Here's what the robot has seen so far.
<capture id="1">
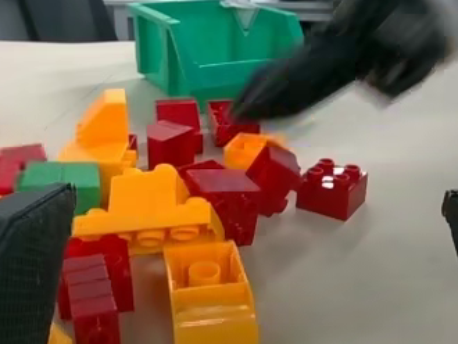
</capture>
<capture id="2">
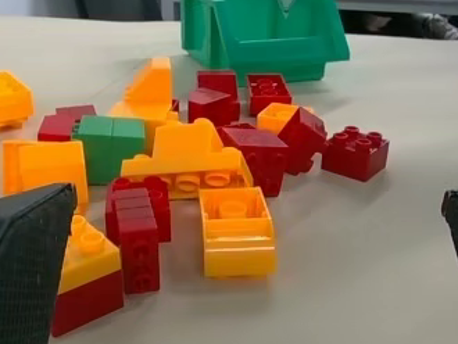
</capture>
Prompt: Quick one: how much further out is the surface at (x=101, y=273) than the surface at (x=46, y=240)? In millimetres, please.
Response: Roughly 126 millimeters.

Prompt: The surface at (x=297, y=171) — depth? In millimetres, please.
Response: It's roughly 342 millimeters from the lens.

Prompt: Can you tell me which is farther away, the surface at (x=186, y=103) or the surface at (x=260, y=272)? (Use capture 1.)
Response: Looks like the surface at (x=186, y=103).

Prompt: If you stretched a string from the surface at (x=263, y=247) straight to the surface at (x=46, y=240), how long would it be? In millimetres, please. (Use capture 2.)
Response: It's about 158 millimeters.

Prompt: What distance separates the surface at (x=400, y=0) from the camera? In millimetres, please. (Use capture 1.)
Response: The surface at (x=400, y=0) sits about 254 millimeters away.

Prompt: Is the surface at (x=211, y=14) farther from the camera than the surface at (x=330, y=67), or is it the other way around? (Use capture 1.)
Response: It would be the surface at (x=211, y=14).

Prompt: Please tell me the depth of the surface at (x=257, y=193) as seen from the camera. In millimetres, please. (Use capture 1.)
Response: It's about 273 millimeters away.

